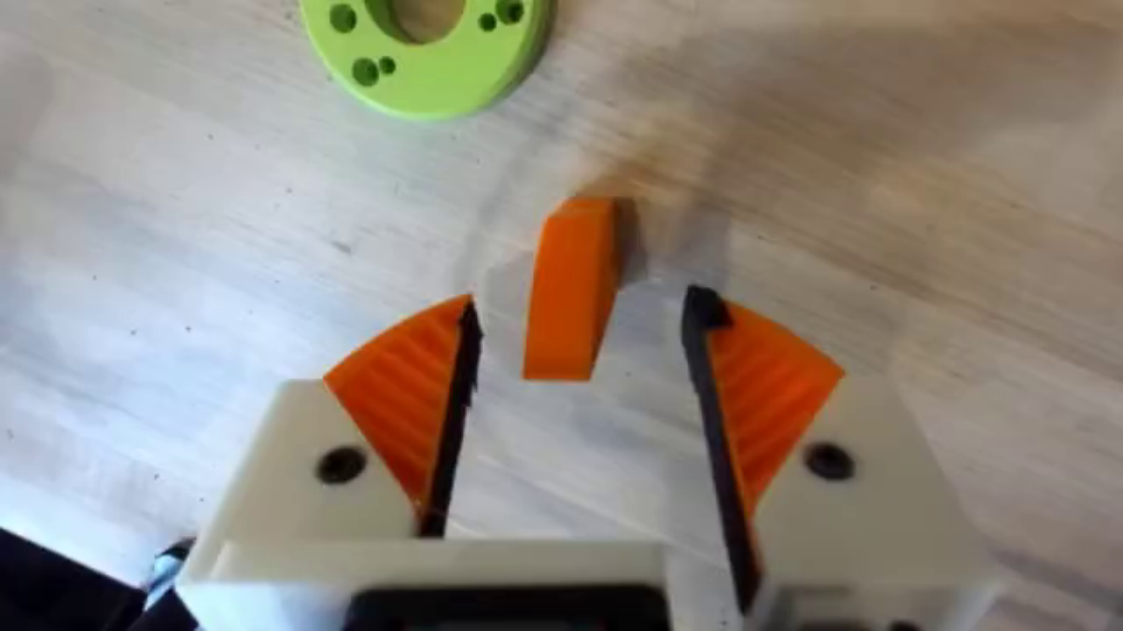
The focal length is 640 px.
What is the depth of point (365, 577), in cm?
9.6
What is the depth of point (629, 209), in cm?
26.2
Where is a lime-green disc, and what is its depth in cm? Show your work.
Position in the image: (434, 79)
Opposite edges: (325, 59), (536, 59)
Size in pixels = 536 - 325 = 211 px
True size ≈ 8.0 cm
Depth = focal length * true size / size in pixels = 640 * 8.0 / 211 = 24.3 cm
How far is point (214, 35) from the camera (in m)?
0.27
